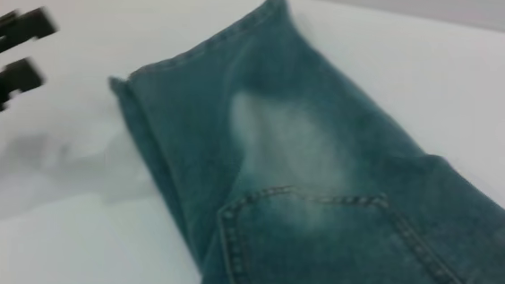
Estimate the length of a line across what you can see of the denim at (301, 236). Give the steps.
Physical size ~ 18.2 cm
Opposite edges: (202, 276), (458, 175)
Apparent size = sqrt((458 - 202)**2 + (276 - 175)**2) = 275 px
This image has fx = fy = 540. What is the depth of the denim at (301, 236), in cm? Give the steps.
Depth = focal length * physical size / apparent size = 540 * 18.2 / 275 = 35.7 cm
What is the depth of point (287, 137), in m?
0.431
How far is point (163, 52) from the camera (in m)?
0.577
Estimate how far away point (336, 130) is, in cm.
42.1
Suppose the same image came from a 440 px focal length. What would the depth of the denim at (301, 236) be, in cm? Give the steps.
Depth = focal length * physical size / apparent size = 440 * 18.2 / 275 = 29.1 cm
